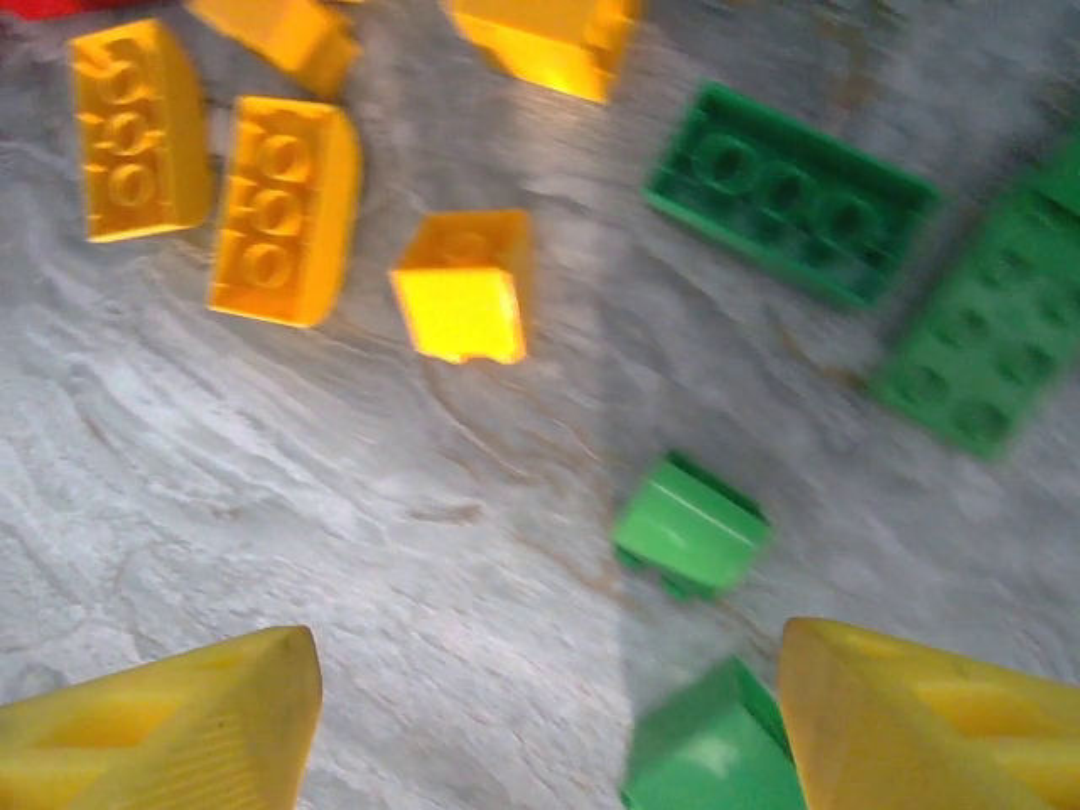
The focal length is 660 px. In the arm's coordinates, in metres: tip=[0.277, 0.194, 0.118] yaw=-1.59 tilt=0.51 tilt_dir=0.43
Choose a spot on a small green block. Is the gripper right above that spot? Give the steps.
Small green block: at (711, 750)
Going straight down, the gripper lands at: (619, 545)
Gap right in the picture ≈ 0.022 m
Gap up in the picture ≈ -0.048 m
Picture right, in the arm's axes = (cos(yaw), sin(yaw)) = (cos(-1.59), sin(-1.59)) = (-0.019, -1.000)
Picture up, in the arm's axes = (-sin(yaw), cos(yaw)) = (1.000, -0.019)
Move = gap right × picture right + gap up × picture up = 0.022 × (-0.019, -1.000) + (-0.048) × (1.000, -0.019) = (-0.048, -0.021) m
Target = tip + move = (0.277, 0.194) + (-0.048, -0.021) = (0.229, 0.173) m
Distance to move = √((-0.048)² + (-0.021)²) = 0.052 m
Lined up (within 0.02 m)? 0.052 ≥ 0.02, so no
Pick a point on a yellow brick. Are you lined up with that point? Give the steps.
Yellow brick: at (463, 277)
Going straight down, the gripper lands at: (619, 545)
Gap right in the picture ≈ -0.038 m
Gap up in the picture ≈ 0.070 m
Picture right, in the arm's axes = (cos(yaw), sin(yaw)) = (cos(-1.59), sin(-1.59)) = (-0.019, -1.000)
Picture up, in the arm's axes = (-sin(yaw), cos(yaw)) = (1.000, -0.019)
Move = gap right × picture right + gap up × picture up = -0.038 × (-0.019, -1.000) + 0.070 × (1.000, -0.019) = (0.071, 0.037) m
Target = tip + move = (0.277, 0.194) + (0.071, 0.037) = (0.348, 0.231) m
Distance to move = √(0.071² + 0.037²) = 0.080 m
Lined up (within 0.02 m)? 0.080 ≥ 0.02, so no
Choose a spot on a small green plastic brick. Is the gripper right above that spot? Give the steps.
Small green plastic brick: at (827, 215)
Going straight down, the gripper lands at: (619, 545)
Gap right in the picture ≈ 0.052 m
Gap up in the picture ≈ 0.082 m
Picture right, in the arm's axes = (cos(yaw), sin(yaw)) = (cos(-1.59), sin(-1.59)) = (-0.019, -1.000)
Picture up, in the arm's axes = (-sin(yaw), cos(yaw)) = (1.000, -0.019)
Move = gap right × picture right + gap up × picture up = 0.052 × (-0.019, -1.000) + 0.082 × (1.000, -0.019) = (0.081, -0.054) m
Target = tip + move = (0.277, 0.194) + (0.081, -0.054) = (0.358, 0.140) m
Distance to move = √(0.081² + (-0.054)²) = 0.097 m
Lined up (within 0.02 m)? 0.097 ≥ 0.02, so no
